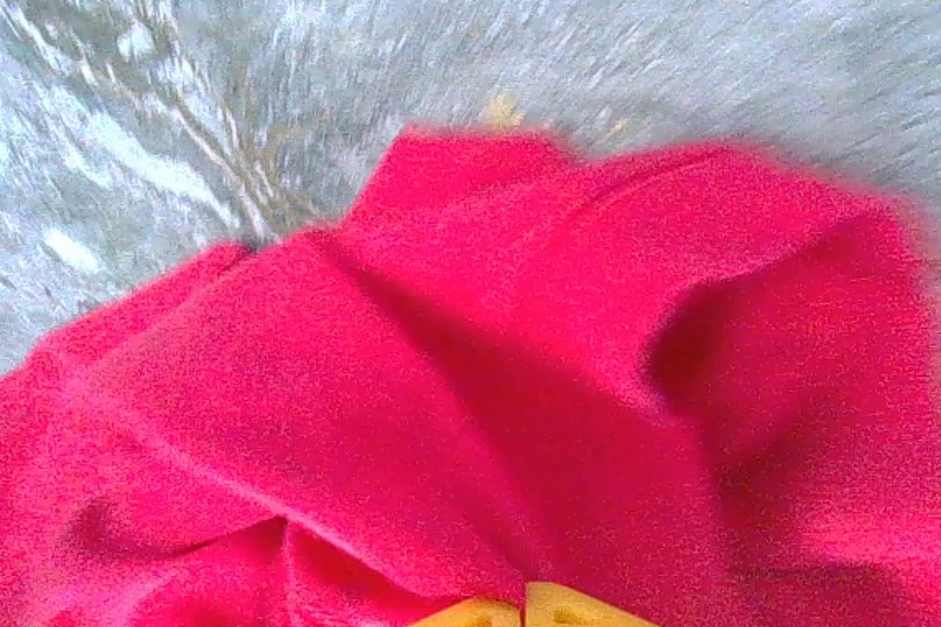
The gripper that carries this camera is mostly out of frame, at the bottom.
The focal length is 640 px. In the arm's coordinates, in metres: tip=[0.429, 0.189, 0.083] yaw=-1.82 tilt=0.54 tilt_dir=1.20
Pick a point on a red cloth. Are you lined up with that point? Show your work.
Red cloth: pixel (303, 507)
Spot straight below the gripper: (605, 515)
Offset right in the image ≈ -0.036 m
Offset up in the image ≈ 0.011 m
Image right, in the arm's axes = (cos(yaw), sin(yaw)) = (cos(-1.82), sin(-1.82)) = (-0.247, -0.969)
Image up, in the arm's axes = (-sin(yaw), cos(yaw)) = (0.969, -0.247)
Move = offset right × image right + offset up × image up = -0.036 × (-0.247, -0.969) + 0.011 × (0.969, -0.247) = (0.020, 0.032) m
Target = tip + move = (0.429, 0.189) + (0.020, 0.032) = (0.449, 0.221) m
Distance to move = √(0.020² + 0.032²) = 0.038 m
Lined up (within 0.02 m)? 0.038 ≥ 0.02, so no
